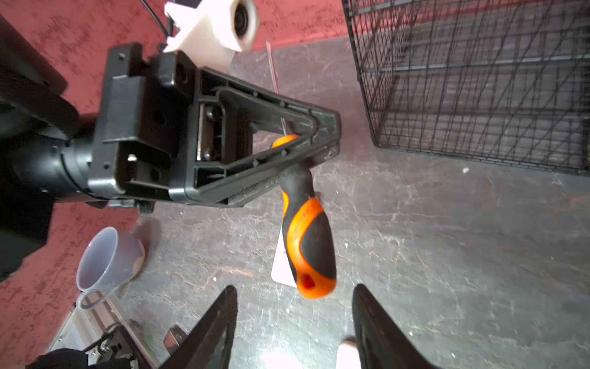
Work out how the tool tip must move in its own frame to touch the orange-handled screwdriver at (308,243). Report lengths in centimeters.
0.9 centimeters to the right, 1.7 centimeters up, 1.4 centimeters forward

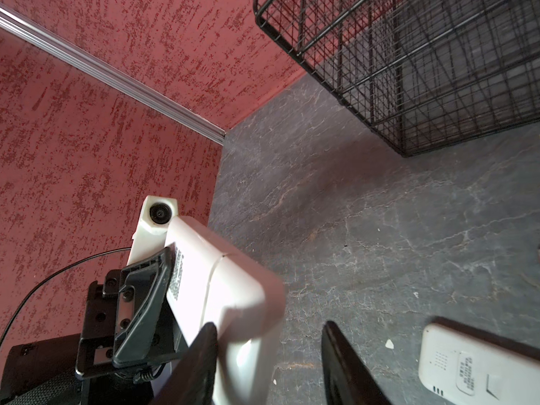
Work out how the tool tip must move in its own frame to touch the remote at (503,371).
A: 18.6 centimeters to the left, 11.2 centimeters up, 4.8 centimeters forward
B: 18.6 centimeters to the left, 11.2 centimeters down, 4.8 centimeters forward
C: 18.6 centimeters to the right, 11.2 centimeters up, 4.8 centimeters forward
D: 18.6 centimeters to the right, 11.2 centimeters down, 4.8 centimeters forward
D

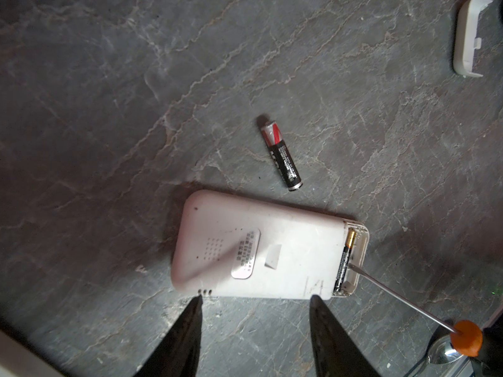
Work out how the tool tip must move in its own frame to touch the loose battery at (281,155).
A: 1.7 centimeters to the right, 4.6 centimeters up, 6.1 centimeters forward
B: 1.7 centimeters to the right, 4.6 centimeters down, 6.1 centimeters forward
A

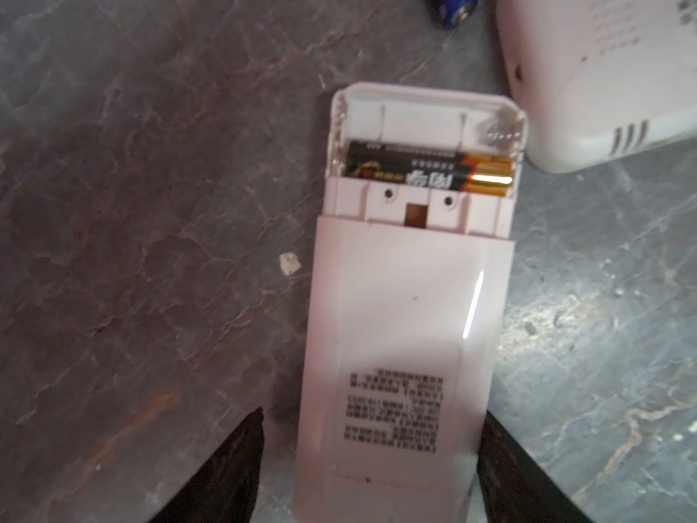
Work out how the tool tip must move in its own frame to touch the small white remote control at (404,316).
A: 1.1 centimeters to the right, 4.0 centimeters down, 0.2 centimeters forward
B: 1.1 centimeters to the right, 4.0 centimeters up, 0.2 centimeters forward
B

